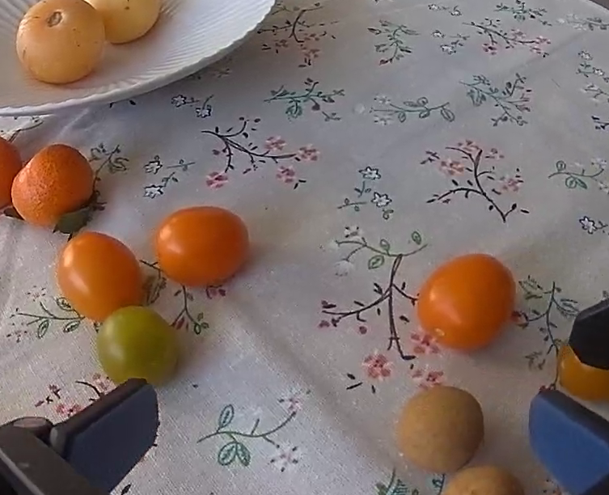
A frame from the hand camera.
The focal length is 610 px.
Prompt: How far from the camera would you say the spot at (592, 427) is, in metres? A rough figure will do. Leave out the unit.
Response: 0.10

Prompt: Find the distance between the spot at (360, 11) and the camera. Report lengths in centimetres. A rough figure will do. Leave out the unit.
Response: 38

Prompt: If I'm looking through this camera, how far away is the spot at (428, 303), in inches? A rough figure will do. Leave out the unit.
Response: 8

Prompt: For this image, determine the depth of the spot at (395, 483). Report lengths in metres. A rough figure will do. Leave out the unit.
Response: 0.18

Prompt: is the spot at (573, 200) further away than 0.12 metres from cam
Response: yes

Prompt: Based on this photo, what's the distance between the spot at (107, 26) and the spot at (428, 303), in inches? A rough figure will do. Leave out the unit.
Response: 10

